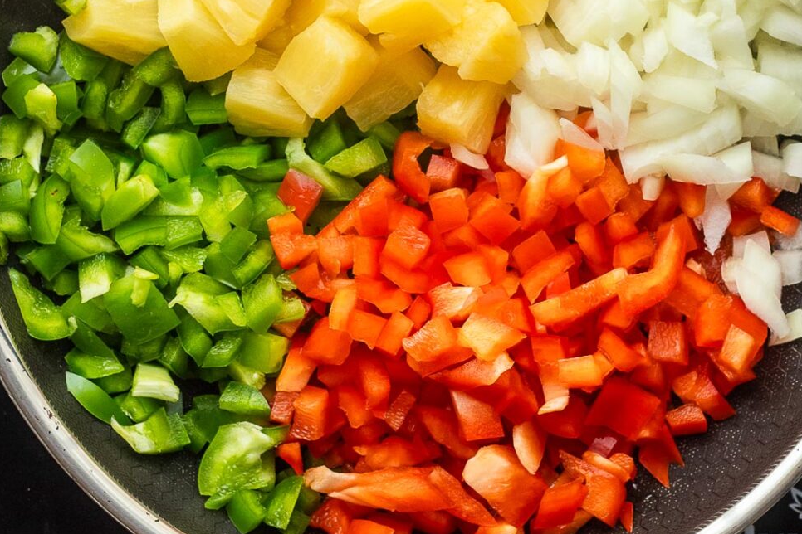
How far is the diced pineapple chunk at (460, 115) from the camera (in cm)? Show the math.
Opposite edges: (419, 95), (495, 122)
True span ≈ 2.8 cm
Span in pixels = √((495 - 419)² + (122 - 95)²) = 81 px
Focal length ≈ 1280 px
Distance = focal length · true span / span in pixels = 1280 · 2.8 / 81 = 44.2 cm
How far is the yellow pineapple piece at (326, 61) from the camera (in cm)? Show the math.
Opposite edges: (291, 97), (359, 33)
True span ≈ 3.1 cm
Span in pixels = √((359 - 291)² + (97 - 33)²) = 93 px
Distance = focal length · true span / span in pixels = 1280 · 3.1 / 93 = 42.7 cm
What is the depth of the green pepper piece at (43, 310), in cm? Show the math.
Opposite edges: (14, 269), (43, 341)
True span ≈ 2.6 cm
Span in pixels = √((43 - 14)² + (341 - 269)²) = 78 px
Distance = focal length · true span / span in pixels = 1280 · 2.6 / 78 = 42.7 cm
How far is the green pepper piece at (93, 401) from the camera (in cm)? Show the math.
Opposite edges: (66, 372), (124, 423)
True span ≈ 2.6 cm
Span in pixels = √((124 - 66)² + (423 - 372)²) = 77 px
Distance = focal length · true span / span in pixels = 1280 · 2.6 / 77 = 43.2 cm
